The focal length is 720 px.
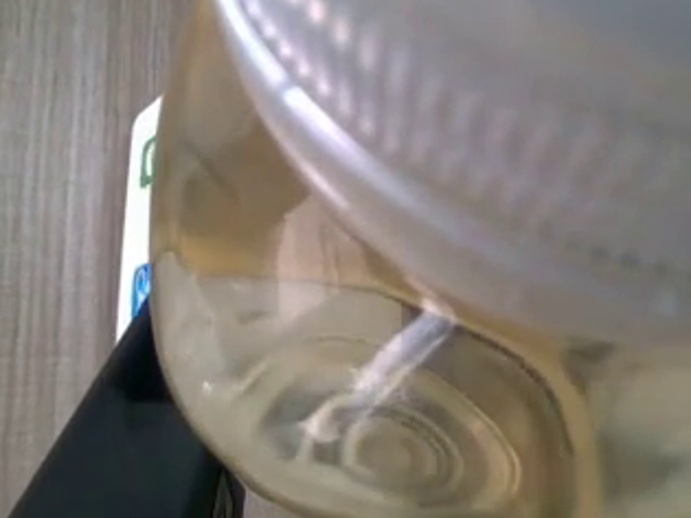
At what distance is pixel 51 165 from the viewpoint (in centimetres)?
24.8

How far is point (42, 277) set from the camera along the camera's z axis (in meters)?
0.238

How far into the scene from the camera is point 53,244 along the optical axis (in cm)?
24.2

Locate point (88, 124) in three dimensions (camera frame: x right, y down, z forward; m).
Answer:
(-0.092, -0.049, 0.259)

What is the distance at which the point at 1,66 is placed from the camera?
0.246 meters

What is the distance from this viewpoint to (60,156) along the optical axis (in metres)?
0.250

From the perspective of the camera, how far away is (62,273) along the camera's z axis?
0.241 m

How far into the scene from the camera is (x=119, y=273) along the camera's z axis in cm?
25.3

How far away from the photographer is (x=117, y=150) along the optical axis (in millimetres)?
262

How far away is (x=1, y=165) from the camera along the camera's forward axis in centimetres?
23.9
